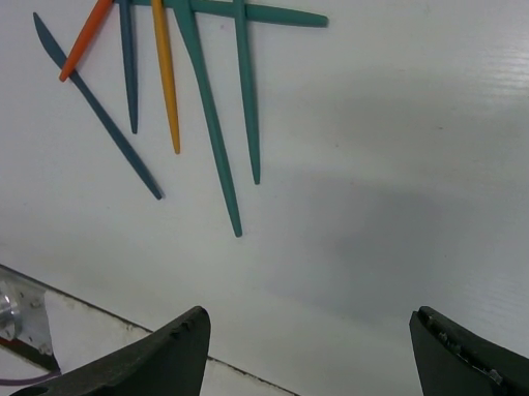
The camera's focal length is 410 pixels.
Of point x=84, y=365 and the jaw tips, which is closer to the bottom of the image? point x=84, y=365
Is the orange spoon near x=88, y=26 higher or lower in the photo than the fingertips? higher
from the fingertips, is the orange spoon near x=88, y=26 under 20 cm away no
